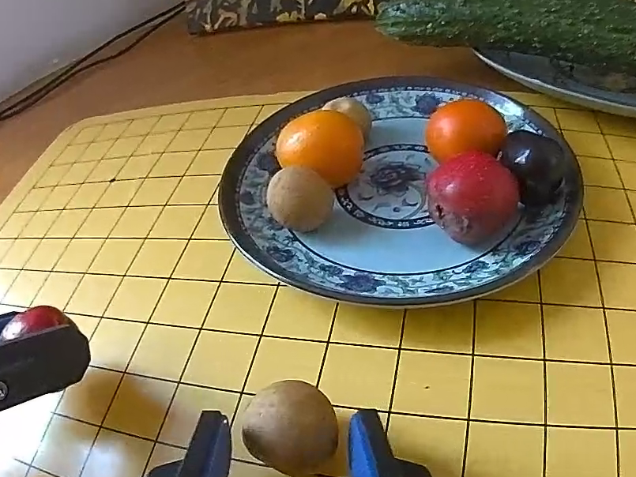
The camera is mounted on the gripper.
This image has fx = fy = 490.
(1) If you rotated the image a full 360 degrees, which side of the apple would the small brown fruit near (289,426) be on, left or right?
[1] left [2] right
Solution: [2] right
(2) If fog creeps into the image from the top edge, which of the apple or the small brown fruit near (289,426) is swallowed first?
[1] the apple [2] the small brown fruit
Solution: [1] the apple
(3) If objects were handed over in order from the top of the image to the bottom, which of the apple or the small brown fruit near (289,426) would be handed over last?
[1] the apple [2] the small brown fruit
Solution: [2] the small brown fruit
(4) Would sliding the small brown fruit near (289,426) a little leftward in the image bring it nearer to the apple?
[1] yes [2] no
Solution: [1] yes
